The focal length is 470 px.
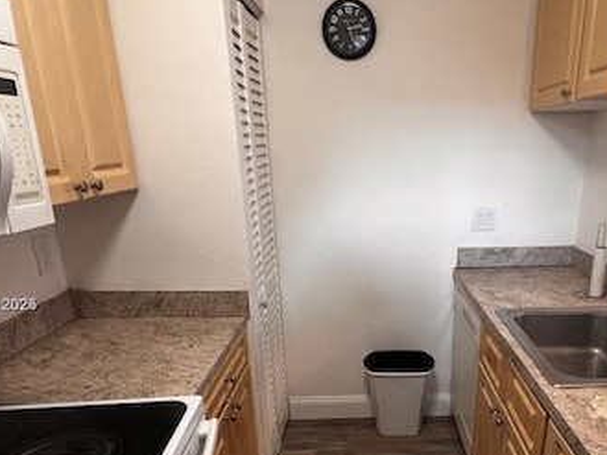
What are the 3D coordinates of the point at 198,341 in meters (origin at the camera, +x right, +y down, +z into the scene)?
(-0.34, 0.40, 1.64)

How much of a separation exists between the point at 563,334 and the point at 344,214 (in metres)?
1.21

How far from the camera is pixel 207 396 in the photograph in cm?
139

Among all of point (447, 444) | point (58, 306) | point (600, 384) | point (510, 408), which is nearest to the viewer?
point (600, 384)

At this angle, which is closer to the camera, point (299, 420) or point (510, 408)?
point (510, 408)

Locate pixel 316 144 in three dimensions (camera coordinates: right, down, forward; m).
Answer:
(0.09, -0.38, 2.41)

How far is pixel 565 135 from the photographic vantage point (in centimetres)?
223

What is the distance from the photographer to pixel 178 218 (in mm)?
1835

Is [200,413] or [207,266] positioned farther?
[207,266]

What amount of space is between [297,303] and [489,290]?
3.38ft

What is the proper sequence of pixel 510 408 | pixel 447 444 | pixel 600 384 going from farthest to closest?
1. pixel 447 444
2. pixel 510 408
3. pixel 600 384

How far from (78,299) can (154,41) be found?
953mm

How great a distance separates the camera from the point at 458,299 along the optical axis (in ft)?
7.57

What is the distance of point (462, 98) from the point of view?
7.54ft

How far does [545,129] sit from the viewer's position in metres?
2.25

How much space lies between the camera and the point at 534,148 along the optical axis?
2.26m

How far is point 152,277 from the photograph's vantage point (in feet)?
6.20

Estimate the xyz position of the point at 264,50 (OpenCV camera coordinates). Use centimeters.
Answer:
(-14, -77, 237)

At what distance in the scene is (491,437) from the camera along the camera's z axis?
5.27 ft

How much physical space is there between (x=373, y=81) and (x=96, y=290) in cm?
149

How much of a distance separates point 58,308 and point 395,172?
5.03ft

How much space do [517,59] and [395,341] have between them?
5.01ft

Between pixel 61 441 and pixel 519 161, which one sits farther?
pixel 519 161
